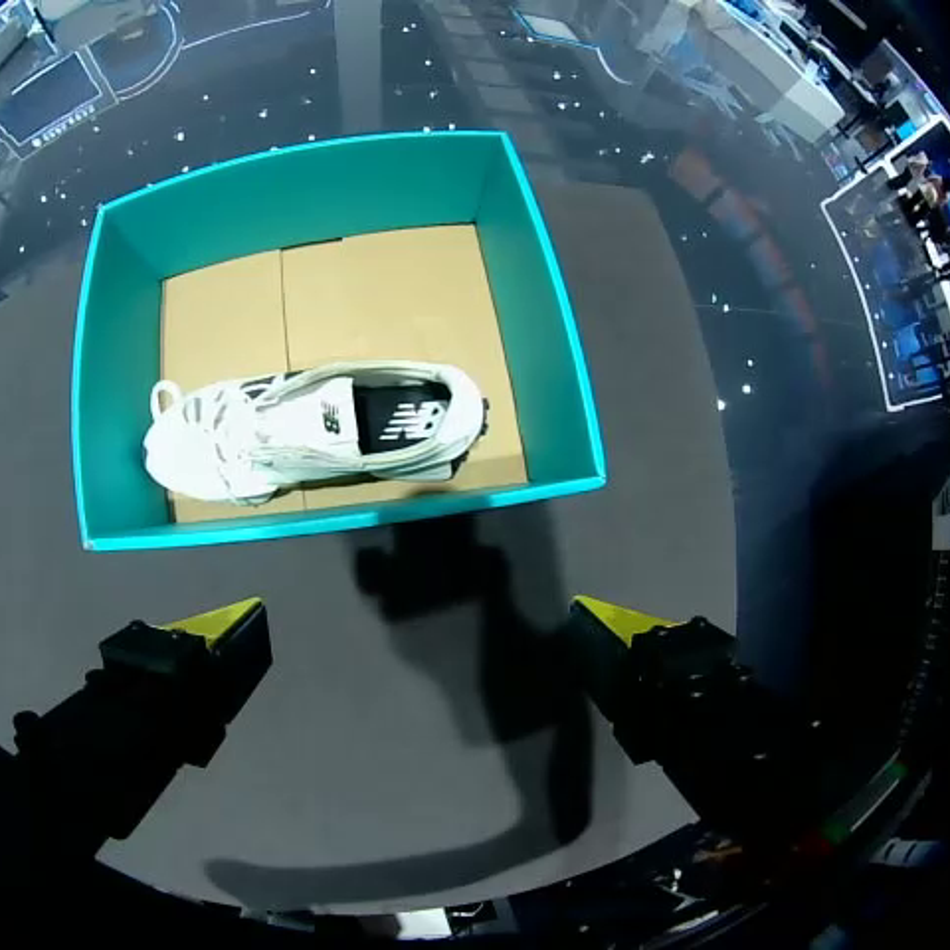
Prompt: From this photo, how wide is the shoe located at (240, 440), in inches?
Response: Roughly 3 in.

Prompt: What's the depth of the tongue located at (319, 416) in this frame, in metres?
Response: The tongue located at (319, 416) sits about 0.27 m away.

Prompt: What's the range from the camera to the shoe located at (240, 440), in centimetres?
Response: I'd say 29 cm.

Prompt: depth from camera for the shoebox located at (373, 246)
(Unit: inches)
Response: It's 16 in away.

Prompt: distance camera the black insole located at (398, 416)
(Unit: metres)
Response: Around 0.34 m.

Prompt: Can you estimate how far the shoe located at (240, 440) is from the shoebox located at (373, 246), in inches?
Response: ~10 in

